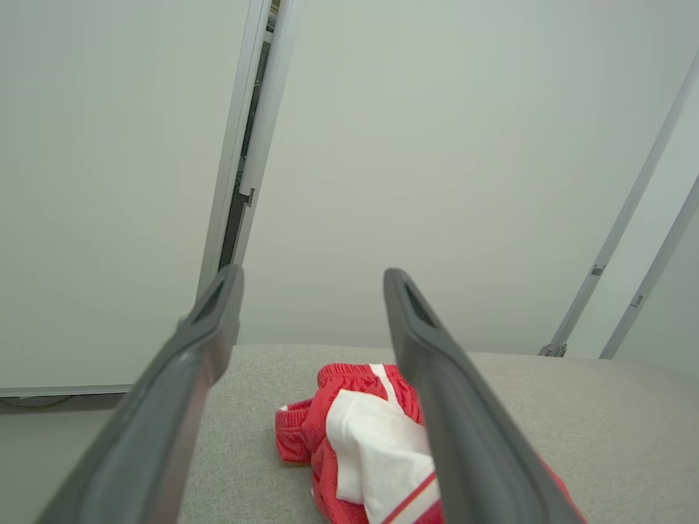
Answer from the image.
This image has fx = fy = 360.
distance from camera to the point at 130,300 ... 23.6 inches
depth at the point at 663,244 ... 41.2 inches
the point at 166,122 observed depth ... 20.5 inches
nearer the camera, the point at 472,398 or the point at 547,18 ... The point at 472,398
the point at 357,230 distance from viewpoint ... 29.9 inches
